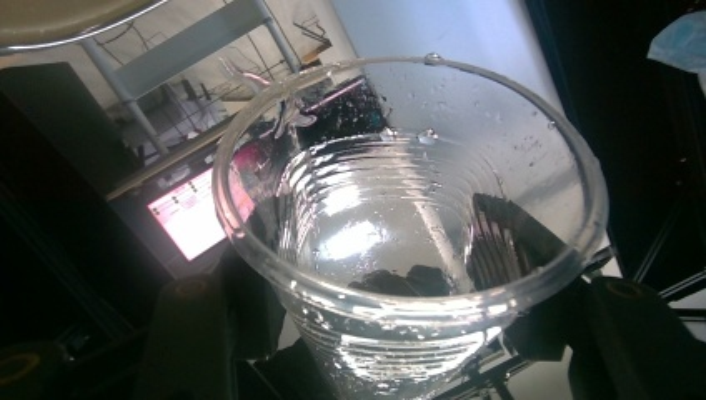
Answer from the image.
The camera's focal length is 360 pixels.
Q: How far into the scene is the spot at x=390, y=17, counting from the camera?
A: 1.51 meters
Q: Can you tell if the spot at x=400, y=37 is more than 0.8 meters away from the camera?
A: Yes
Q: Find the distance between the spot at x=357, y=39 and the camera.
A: 1.53 meters
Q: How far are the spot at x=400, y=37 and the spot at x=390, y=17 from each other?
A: 0.09 meters
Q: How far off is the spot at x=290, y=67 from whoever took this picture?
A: 1.65 meters
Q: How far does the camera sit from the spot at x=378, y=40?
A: 1.53 meters
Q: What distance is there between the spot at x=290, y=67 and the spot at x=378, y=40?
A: 0.42 meters
